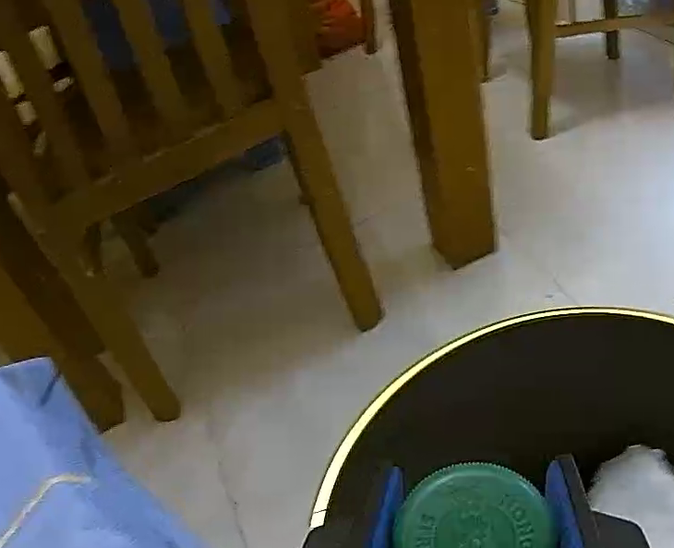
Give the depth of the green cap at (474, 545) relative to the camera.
8.6 centimeters
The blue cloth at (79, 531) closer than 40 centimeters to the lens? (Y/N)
Y
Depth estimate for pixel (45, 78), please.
55.1 centimeters
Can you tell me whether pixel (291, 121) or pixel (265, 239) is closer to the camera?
pixel (291, 121)
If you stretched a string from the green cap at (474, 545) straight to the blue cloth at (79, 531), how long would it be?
20.5 centimeters
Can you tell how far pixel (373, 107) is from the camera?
156.2 centimeters
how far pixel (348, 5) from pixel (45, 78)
160.3 centimeters
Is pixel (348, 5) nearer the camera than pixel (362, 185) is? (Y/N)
N
